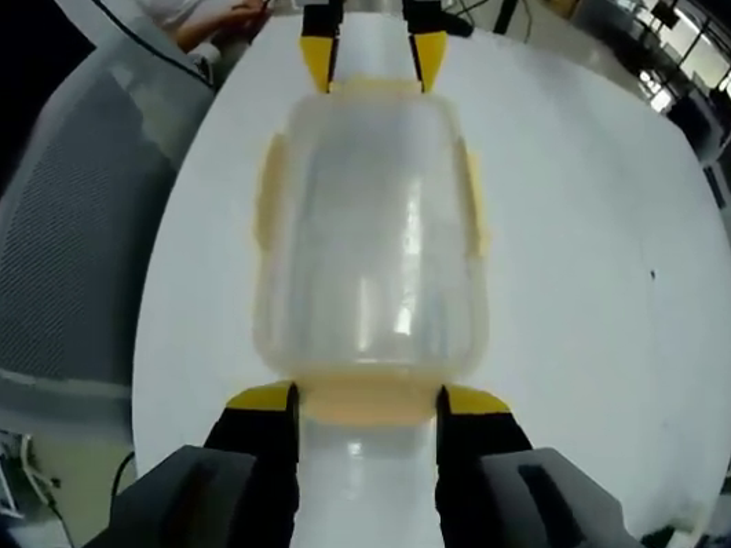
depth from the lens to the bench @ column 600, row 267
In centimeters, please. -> About 24.0 cm from the camera.
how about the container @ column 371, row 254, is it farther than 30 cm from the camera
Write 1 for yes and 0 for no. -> 0
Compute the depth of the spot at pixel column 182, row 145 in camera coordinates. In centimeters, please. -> Close to 27.7 cm.
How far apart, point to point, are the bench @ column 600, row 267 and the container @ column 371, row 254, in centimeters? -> Straight line: 25.8 cm.
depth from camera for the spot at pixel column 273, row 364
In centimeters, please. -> 20.3 cm or so.
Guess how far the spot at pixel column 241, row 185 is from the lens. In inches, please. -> Depth: 10.0 in.
